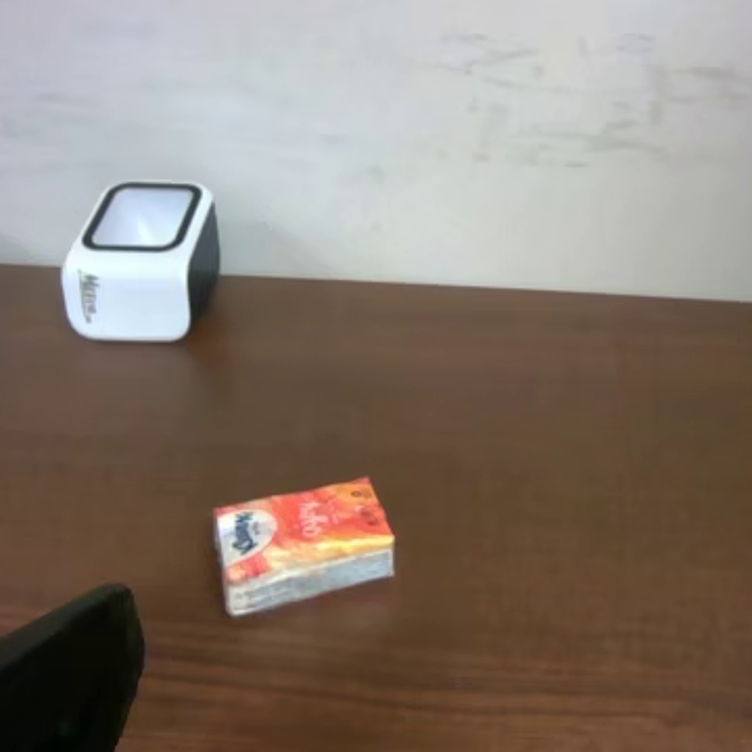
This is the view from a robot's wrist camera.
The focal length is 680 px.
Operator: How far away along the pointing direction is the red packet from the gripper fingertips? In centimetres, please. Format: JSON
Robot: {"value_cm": 16.8}
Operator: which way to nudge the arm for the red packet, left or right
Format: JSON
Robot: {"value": "left"}
